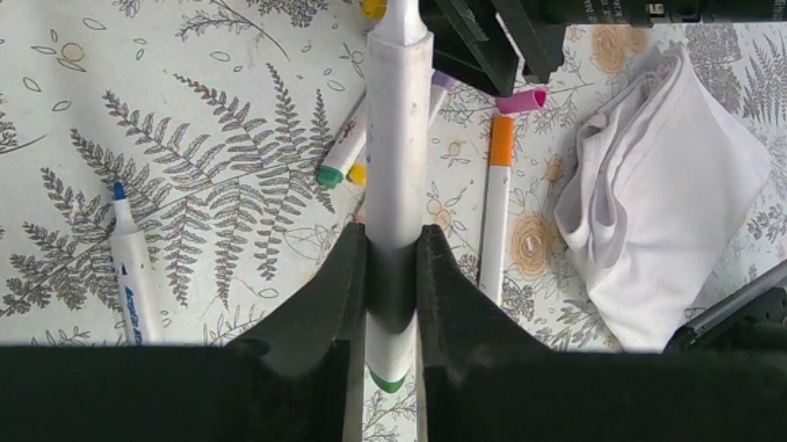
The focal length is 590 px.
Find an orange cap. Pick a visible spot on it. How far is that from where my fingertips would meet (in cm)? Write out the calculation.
Where the fingertips would meet: pixel (392, 237), depth ≈ 14.9 cm
Orange cap: pixel (502, 124), depth ≈ 35.6 cm
Ahead = object depth - fingertip depth = 35.6 - 14.9 = 20.7 cm
Right of the fingertips ≈ 6.3 cm
Down from the fingertips ≈ -4.1 cm
Straight-line distance = √(ahead² + right² + down²) = √(20.7² + 6.3² + (-4.1)²) = 22.0 cm
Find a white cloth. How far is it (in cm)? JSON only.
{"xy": [669, 178], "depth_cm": 43.1}
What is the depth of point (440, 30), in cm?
25.6
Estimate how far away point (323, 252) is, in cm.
28.5
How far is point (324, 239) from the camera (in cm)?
28.5
